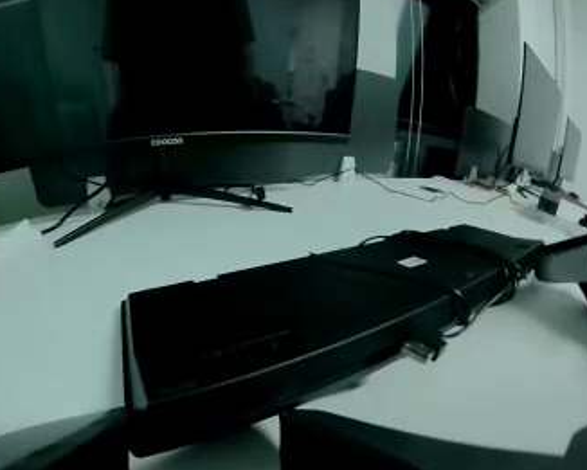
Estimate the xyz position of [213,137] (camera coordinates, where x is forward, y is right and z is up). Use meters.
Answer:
(0.368, -0.106, 0.140)

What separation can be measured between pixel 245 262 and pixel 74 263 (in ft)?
0.605

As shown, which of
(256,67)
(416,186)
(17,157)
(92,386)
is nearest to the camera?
(92,386)

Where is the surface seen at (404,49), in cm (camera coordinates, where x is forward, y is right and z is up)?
(106.6, 49.2, 75.8)

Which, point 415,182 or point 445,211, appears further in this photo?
point 415,182

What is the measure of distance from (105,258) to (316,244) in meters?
0.237

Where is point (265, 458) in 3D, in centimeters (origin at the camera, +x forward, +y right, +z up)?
(10.3, -0.6, -10.3)

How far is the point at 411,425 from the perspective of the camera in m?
0.133

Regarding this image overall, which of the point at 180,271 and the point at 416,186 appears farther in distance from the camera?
the point at 416,186

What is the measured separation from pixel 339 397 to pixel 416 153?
137.8 cm

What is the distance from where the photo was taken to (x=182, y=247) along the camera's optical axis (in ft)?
0.910

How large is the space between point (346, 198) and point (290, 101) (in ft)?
0.652

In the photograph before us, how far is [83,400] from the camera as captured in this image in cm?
9.9

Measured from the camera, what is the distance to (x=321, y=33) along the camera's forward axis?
382mm

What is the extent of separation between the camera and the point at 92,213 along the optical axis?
1.195 feet

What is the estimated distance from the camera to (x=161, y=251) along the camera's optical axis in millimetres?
265

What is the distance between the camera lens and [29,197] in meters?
0.325

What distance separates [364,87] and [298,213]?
386 mm

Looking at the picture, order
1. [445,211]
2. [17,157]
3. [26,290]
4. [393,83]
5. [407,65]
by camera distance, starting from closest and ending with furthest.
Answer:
[26,290], [17,157], [445,211], [393,83], [407,65]

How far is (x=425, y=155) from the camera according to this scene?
1360 millimetres

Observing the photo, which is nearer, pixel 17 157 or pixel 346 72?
pixel 17 157

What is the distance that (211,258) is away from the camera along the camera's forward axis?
0.864 feet

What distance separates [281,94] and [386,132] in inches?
15.16
